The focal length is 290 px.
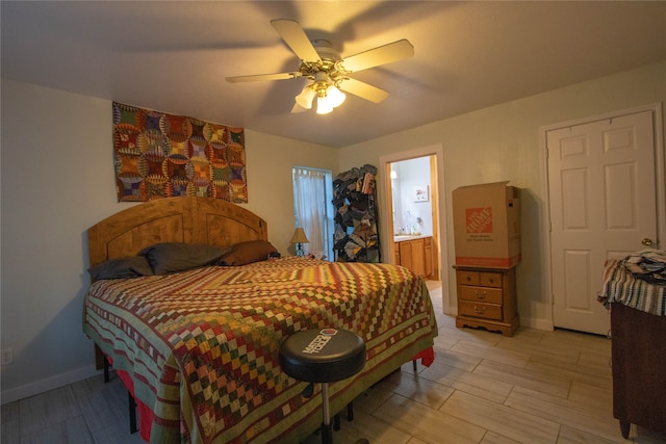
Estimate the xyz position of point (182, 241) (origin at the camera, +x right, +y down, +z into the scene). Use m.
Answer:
(-1.53, 0.20, 2.93)

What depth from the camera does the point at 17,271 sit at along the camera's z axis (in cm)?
214

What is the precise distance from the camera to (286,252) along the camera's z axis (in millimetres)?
3951

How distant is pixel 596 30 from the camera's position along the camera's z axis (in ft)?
6.10

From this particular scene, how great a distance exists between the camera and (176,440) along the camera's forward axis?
3.38ft

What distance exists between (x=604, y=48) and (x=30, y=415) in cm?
469

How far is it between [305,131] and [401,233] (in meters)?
3.30

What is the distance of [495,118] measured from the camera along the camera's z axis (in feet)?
10.3

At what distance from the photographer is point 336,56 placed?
180cm

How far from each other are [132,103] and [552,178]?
409cm

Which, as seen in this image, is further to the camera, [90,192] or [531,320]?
[531,320]

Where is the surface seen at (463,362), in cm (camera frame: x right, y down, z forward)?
(107, 115, 236)

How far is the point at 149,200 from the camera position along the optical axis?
9.10 ft

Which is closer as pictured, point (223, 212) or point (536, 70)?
point (536, 70)

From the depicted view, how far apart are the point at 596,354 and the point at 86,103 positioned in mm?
4781

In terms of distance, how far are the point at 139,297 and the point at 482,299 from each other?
9.67ft

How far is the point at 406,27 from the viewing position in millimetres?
1760

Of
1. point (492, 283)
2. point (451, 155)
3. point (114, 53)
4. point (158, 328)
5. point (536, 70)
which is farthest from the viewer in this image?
point (451, 155)

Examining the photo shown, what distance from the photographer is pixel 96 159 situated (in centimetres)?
251

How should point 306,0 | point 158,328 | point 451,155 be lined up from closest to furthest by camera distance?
1. point 158,328
2. point 306,0
3. point 451,155

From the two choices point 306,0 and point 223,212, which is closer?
point 306,0

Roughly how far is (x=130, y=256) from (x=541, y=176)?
4018mm

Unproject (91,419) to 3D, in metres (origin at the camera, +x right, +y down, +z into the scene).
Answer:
(-1.54, 1.26, 1.83)
